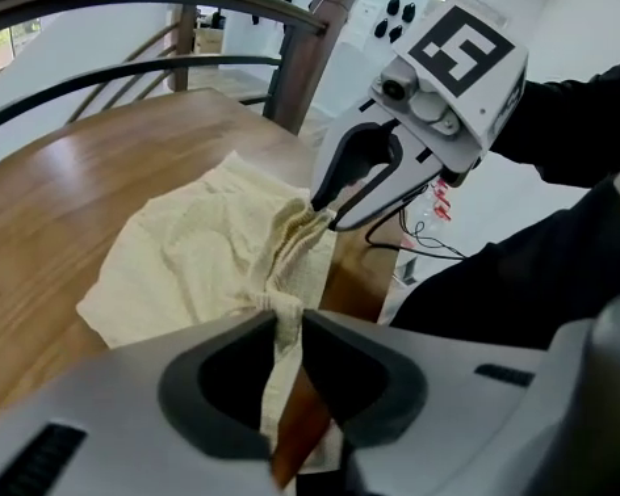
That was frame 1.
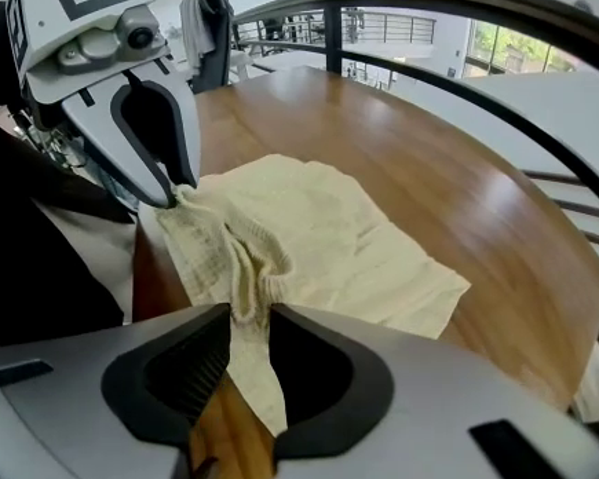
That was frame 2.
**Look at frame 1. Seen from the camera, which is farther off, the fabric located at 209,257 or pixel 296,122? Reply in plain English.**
For the fabric located at 209,257 versus pixel 296,122, the deeper object is pixel 296,122.

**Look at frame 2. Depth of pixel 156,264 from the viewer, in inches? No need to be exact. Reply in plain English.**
Relative to the camera, pixel 156,264 sits at a depth of 8 in.

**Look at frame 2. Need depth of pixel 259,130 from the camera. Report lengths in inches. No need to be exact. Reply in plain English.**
Looking through the camera, pixel 259,130 is about 14 in away.

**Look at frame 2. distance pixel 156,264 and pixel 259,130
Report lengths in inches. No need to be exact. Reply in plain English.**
Measured in 3D, the distance from pixel 156,264 to pixel 259,130 is 12 in.

